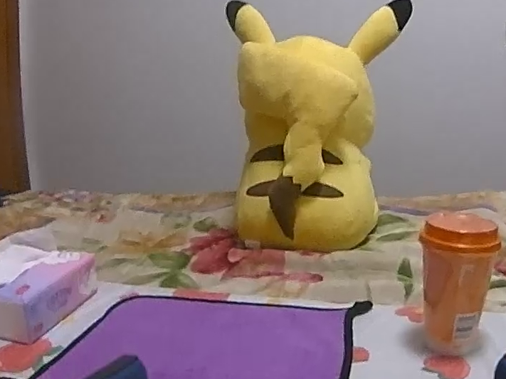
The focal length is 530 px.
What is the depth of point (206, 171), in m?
1.923
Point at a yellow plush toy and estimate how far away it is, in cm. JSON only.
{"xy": [304, 146], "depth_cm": 79.0}
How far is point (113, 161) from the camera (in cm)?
194.9
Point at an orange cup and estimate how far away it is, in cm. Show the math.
Pixel: (458, 292)
Edges: (460, 212), (460, 354)
Size in pixels = 354 - 212 = 142 px
Actual size ≈ 14.5 cm
Depth = focal length * actual size / size in pixels = 530 * 14.5 / 142 = 54.1 cm
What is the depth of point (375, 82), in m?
1.763
